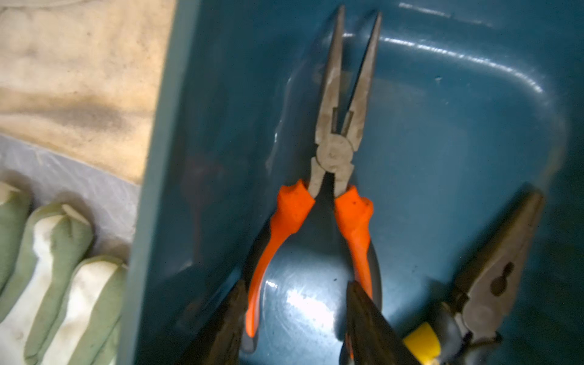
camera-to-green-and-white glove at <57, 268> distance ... 11.4 cm
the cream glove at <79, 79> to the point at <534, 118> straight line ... 23.5 cm
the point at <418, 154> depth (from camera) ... 10.4 cm
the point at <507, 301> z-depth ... 9.9 cm
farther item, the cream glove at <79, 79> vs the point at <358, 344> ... the cream glove at <79, 79>
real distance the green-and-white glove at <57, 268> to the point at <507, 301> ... 23.8 cm
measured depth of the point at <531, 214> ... 9.9 cm
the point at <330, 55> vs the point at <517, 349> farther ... the point at <517, 349>
